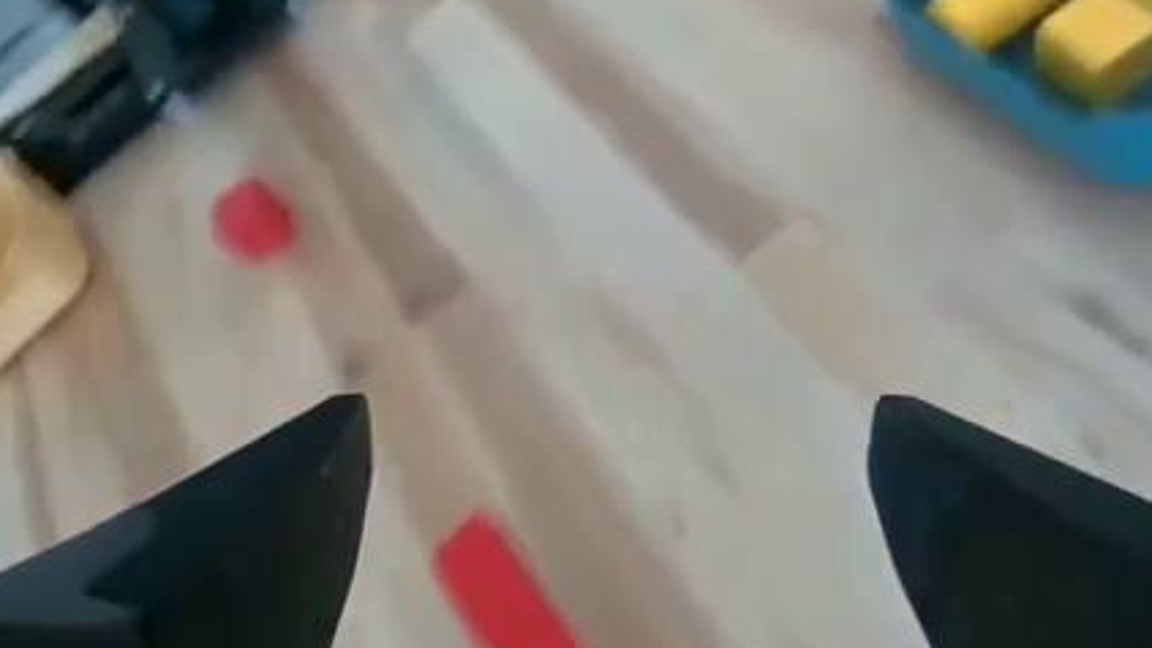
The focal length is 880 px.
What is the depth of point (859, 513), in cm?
31.0
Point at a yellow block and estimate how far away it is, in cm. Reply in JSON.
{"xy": [1104, 34], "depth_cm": 32.1}
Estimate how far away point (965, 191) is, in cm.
35.0
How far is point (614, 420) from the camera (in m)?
0.365
